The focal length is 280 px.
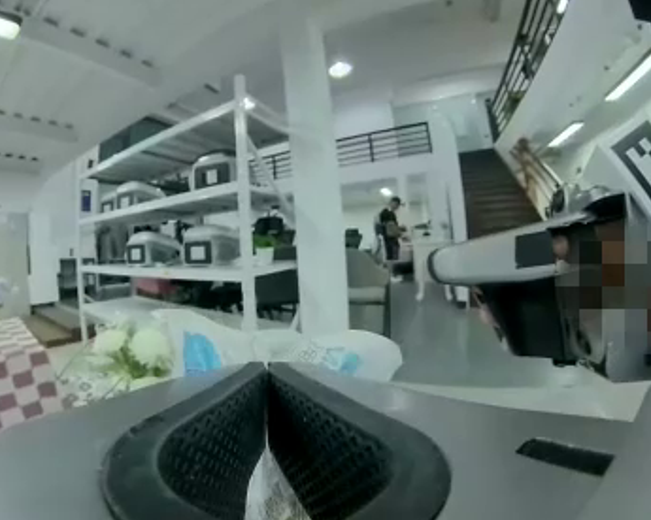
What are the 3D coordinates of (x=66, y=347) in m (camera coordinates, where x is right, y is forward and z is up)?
(-2.884, 2.429, -1.134)

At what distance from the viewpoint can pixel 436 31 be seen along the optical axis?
5.260 metres

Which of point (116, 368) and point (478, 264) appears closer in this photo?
point (478, 264)

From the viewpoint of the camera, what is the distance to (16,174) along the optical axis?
281.8cm

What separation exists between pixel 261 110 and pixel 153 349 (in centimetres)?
144.8

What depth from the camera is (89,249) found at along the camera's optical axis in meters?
4.421

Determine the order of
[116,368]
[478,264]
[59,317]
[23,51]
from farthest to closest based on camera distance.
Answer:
1. [59,317]
2. [23,51]
3. [116,368]
4. [478,264]

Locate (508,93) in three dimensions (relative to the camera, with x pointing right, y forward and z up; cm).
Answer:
(386.9, 495.9, 319.1)

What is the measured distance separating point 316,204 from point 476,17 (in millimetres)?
6935

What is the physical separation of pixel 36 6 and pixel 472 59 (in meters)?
7.525

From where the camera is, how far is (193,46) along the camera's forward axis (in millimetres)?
1883

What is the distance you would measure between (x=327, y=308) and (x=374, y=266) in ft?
1.692

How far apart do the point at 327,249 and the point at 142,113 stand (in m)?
2.497

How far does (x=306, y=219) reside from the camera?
168.2 cm

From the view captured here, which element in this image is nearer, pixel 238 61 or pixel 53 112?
pixel 238 61

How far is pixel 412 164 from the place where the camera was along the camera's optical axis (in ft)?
23.286

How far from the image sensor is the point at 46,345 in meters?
2.317

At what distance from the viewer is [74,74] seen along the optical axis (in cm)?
170.3

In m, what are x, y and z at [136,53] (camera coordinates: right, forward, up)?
(-1.592, 1.757, 1.826)

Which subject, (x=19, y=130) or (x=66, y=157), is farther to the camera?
(x=66, y=157)

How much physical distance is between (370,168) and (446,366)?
636.8cm

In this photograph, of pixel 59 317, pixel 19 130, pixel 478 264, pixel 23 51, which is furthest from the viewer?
pixel 59 317

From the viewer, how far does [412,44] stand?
5489mm
